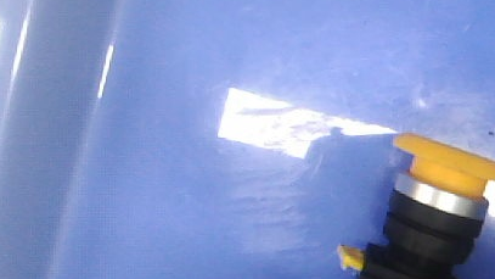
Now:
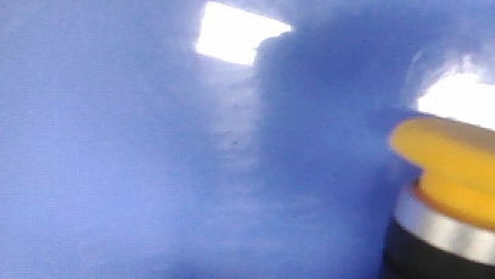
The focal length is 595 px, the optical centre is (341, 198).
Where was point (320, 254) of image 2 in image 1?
[331, 223]
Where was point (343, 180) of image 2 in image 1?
[346, 176]
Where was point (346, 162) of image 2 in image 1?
[348, 164]
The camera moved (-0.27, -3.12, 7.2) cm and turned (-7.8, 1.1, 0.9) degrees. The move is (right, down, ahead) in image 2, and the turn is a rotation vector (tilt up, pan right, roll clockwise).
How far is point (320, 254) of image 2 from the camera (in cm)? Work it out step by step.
Same point in image 1: (331, 223)
Lens distortion: small
Corrected for the turn = (331, 223) rotated by (7.8, -1.1, -0.9) degrees = (319, 142)
Shift in y = 142 - 254 = -112 px
Pixels from centre = 142 - 198 = -56 px
Depth = (focal length * move down - pixels from centre * move ahead) / shift = (595 * (-3.12) - (-56) * 7.2) / (-112) = (-1856.4 - (-403.2)) / (-112) = -1453.2 / (-112) = 13.0 cm
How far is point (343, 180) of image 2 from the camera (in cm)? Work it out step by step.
Same point in image 1: (346, 176)
Lens distortion: small
Corrected for the turn = (346, 176) rotated by (7.8, -1.1, -0.9) degrees = (334, 94)
Shift in y = 94 - 180 = -86 px
Pixels from centre = 94 - 198 = -104 px
Depth = (focal length * move down - pixels from centre * move ahead) / shift = (595 * (-3.12) - (-104) * 7.2) / (-86) = (-1856.4 - (-748.8)) / (-86) = -1107.6 / (-86) = 12.9 cm
